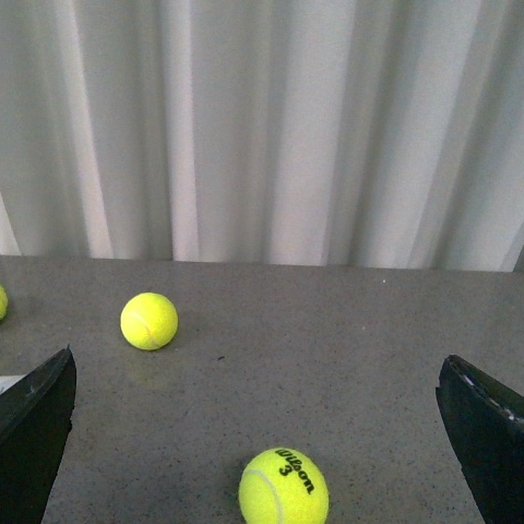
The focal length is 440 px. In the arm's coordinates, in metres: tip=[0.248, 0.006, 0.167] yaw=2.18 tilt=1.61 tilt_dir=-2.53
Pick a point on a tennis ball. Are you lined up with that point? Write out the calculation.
Tennis ball: pixel (283, 490)
Where the gripper would land if lowered straight down: below the picture
Error right in the picture ~ 0.036 m
Error up in the picture ~ 0.123 m
Picture right, in the arm's axes = (cos(yaw), sin(yaw)) = (cos(2.18), sin(2.18)) = (-0.572, 0.820)
Picture up, in the arm's axes = (-sin(yaw), cos(yaw)) = (-0.820, -0.572)
Move = error right * picture right + error up * picture up = 0.036 * (-0.572, 0.820) + 0.123 * (-0.820, -0.572) = (-0.121, -0.041) m
Goal = tip + move = (0.248, 0.006) + (-0.121, -0.041) = (0.127, -0.035) m
Length of the move = sqrt((-0.121)**2 + (-0.041)**2) = 0.128 m
Lined up (within 0.02 m)? 0.128 >= 0.02, so no
